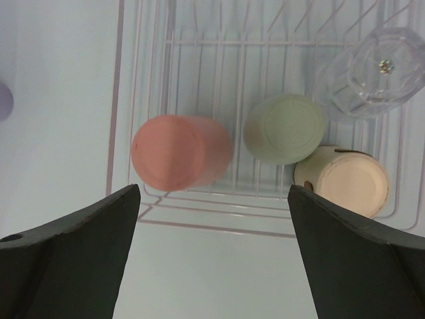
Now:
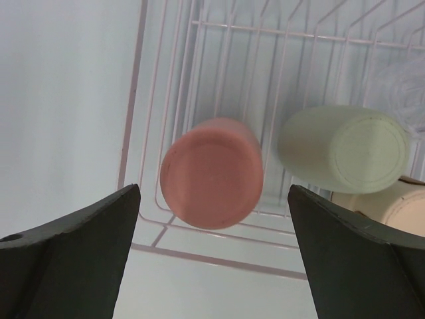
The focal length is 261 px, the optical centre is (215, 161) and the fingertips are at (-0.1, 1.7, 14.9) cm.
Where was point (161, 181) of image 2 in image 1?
[132, 159]
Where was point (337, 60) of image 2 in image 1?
[290, 60]
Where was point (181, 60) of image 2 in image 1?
[161, 73]
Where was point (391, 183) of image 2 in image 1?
[313, 149]
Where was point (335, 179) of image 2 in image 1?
[269, 149]
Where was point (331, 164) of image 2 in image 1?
[263, 137]
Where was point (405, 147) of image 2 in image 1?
[319, 120]
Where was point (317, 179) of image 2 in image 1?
[262, 154]
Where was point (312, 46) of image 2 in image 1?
[268, 51]
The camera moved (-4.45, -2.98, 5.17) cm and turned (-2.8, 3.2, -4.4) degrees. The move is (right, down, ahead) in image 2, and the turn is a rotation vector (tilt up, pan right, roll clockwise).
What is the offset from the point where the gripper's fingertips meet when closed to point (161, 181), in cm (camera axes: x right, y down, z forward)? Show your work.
Same point in image 1: (132, 159)
Lens distortion: small
Without the rotation = (132, 159) rotated by (2.8, -3.2, 4.4) degrees = (116, 139)
Disparity in x = 116 - 161 = -45 px
Pixels from centre = 116 - 215 = -99 px
Depth = (focal length · move right - pixels from centre · move ahead) / disparity = (261 · (-4.45) - (-99) · 5.17) / (-45) = (-1161.45 - (-511.83)) / (-45) = -649.62 / (-45) = 14.4 cm
Right of the camera = (x - centre x) · depth / focal length = (161 - 215) · 14.4 / 261 = -3.0 cm
Down from the camera = (y - centre y) · depth / focal length = (181 - 161) · 14.4 / 261 = 1.1 cm
From the fingertips = (right, down, depth) - fingertips = (-3.0, 1.1, 14.4) - (-0.1, 1.7, 14.9) = (-2.9, -0.6, -0.5) cm
Between the fingers? maybe
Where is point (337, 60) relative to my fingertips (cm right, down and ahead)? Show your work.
Same point in image 1: (290, 60)
Lens distortion: small
Without the rotation = (290, 60) rotated by (2.8, -3.2, 4.4) degrees = (284, 52)
Disparity in x = 284 - 337 = -53 px
Pixels from centre = 284 - 215 = 69 px
Depth = (focal length · move right - pixels from centre · move ahead) / disparity = (261 · (-4.45) - 69 · 5.17) / (-53) = (-1161.45 - 356.73) / (-53) = -1518.18 / (-53) = 28.6 cm
Right of the camera ≈ 13.6 cm
Down from the camera ≈ -11.2 cm
From the fingertips = (right, down, depth) - fingertips = (13.6, -11.2, 28.6) - (-0.1, 1.7, 14.9) = (13.7, -12.9, 13.7) cm
Between the fingers? no
